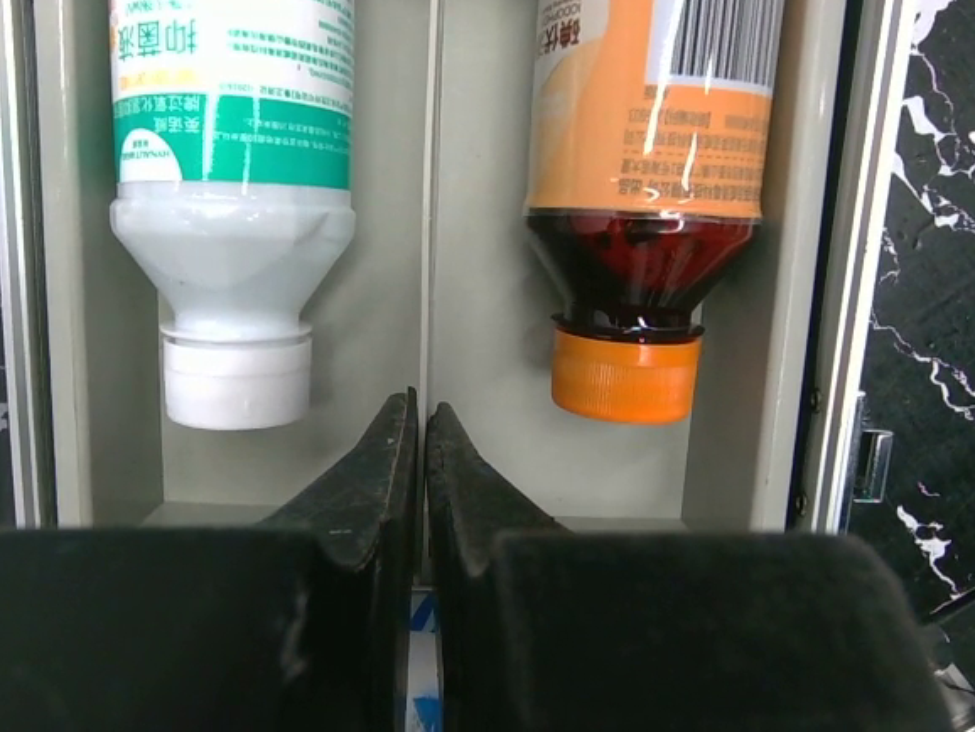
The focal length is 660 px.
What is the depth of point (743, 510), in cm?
13.7
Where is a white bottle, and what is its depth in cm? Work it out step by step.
Pixel: (230, 14)
Edges: (118, 176), (350, 176)
Span in pixels = 350 - 118 = 232 px
Real span ≈ 4.2 cm
Depth = focal length * real span / span in pixels = 660 * 4.2 / 232 = 11.9 cm
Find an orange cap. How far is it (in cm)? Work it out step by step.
Pixel: (619, 382)
Edges: (552, 373), (693, 383)
Span in pixels = sqrt((693 - 552)^2 + (383 - 373)^2) = 141 px
Real span ≈ 2.7 cm
Depth = focal length * real span / span in pixels = 660 * 2.7 / 141 = 12.6 cm
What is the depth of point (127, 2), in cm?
11.2
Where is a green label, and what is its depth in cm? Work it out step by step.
Pixel: (294, 142)
Edges: (116, 133), (350, 142)
Span in pixels = sqrt((350 - 116)^2 + (142 - 133)^2) = 234 px
Real span ≈ 4.2 cm
Depth = focal length * real span / span in pixels = 660 * 4.2 / 234 = 11.8 cm
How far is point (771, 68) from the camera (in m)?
0.118
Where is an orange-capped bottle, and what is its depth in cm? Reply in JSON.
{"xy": [662, 14], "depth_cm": 11.0}
